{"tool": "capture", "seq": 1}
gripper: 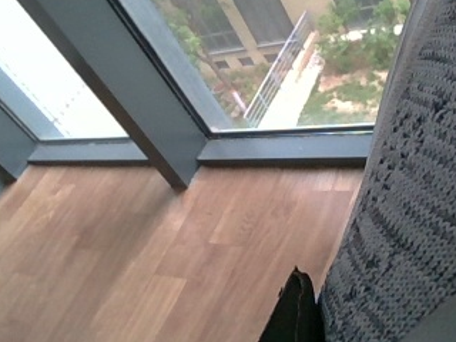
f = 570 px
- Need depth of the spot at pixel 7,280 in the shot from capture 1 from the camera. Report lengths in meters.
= 1.60
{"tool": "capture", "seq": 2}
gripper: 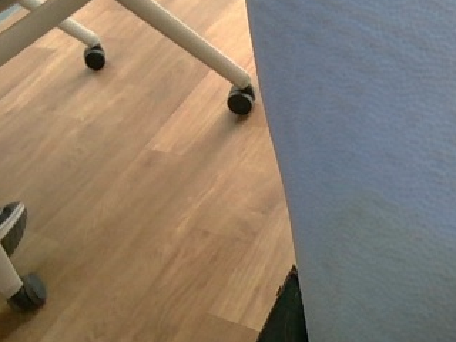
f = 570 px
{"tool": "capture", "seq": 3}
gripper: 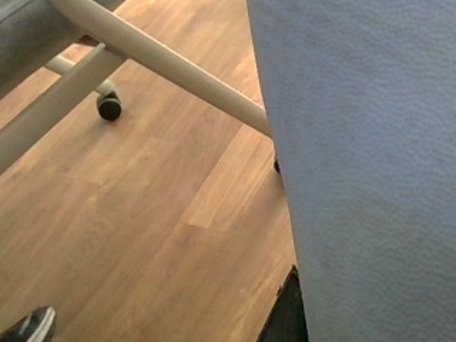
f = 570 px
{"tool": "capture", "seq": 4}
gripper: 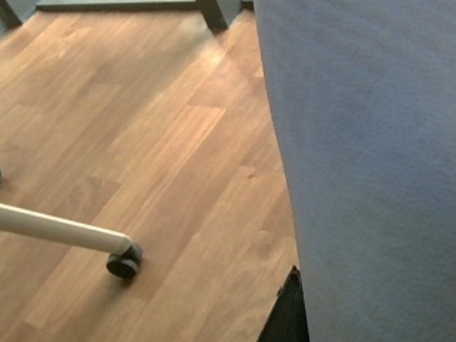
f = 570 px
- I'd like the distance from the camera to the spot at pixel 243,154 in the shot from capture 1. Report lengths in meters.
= 1.43
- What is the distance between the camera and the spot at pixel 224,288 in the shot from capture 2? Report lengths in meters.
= 0.80
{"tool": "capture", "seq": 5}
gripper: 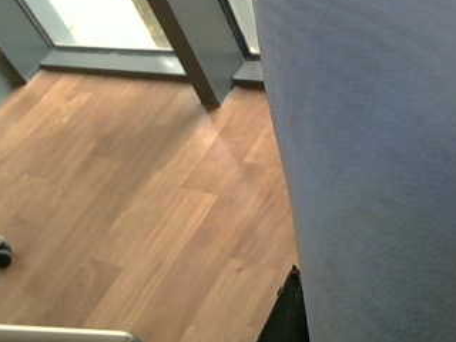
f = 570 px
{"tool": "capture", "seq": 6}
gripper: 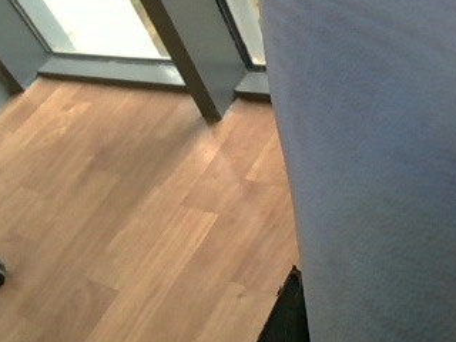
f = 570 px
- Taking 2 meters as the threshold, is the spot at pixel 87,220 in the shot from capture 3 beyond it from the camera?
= no
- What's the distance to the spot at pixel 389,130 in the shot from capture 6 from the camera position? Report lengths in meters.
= 0.07
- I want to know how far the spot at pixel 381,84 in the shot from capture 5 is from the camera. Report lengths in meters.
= 0.07
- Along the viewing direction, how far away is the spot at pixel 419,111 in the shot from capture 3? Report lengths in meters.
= 0.06
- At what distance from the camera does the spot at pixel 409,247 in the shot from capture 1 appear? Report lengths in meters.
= 0.07
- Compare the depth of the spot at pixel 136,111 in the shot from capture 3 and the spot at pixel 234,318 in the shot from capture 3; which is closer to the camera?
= spot at pixel 234,318 in the shot from capture 3
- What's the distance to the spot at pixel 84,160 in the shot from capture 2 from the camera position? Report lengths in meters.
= 1.16
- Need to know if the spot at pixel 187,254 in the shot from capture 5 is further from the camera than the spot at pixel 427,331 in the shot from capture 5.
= yes
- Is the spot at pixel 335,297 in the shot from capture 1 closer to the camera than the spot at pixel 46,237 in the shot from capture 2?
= yes
